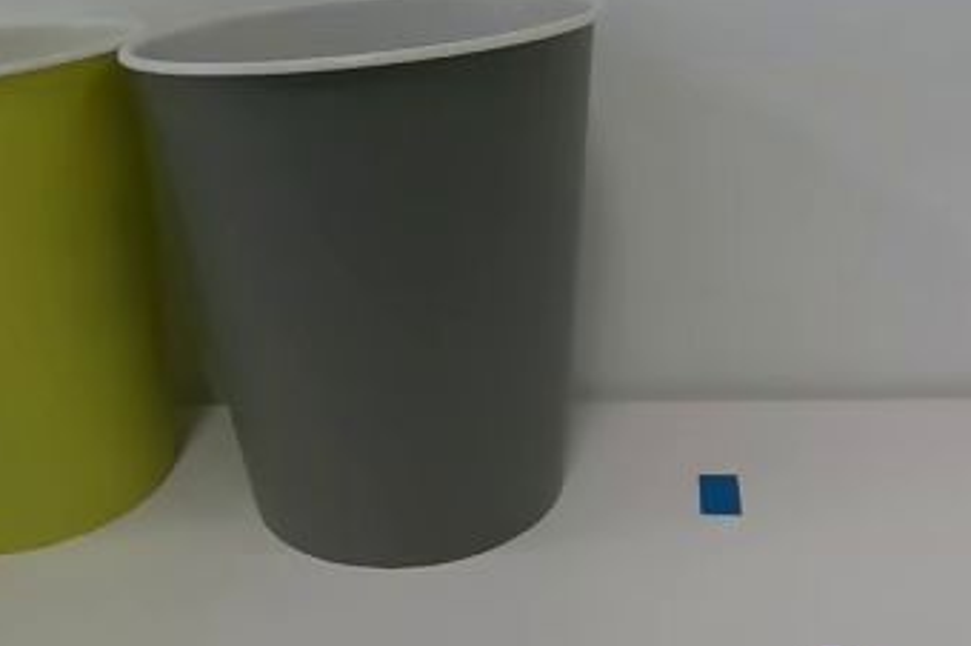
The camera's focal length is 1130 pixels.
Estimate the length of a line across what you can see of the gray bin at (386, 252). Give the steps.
Physical size: about 28.6 cm
Edges: (356, 0), (418, 562)
Apparent size = sqrt((418 - 356)^2 + (562 - 0)^2) = 565 px
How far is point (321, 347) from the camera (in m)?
0.46
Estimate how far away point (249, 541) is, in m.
0.55
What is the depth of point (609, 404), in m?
0.65
